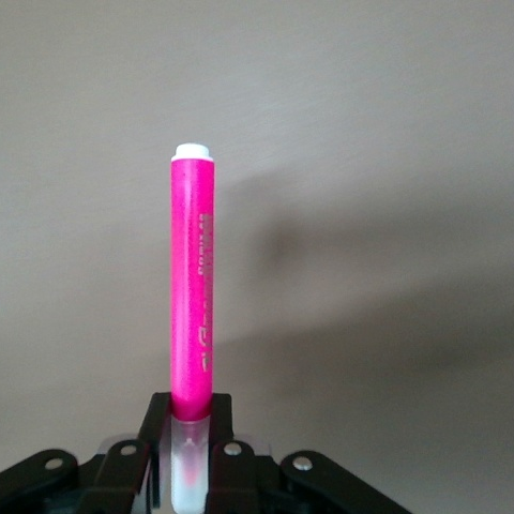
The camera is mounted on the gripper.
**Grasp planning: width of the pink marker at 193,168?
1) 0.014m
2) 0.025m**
1)

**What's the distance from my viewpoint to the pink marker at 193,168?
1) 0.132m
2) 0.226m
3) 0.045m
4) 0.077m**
1)

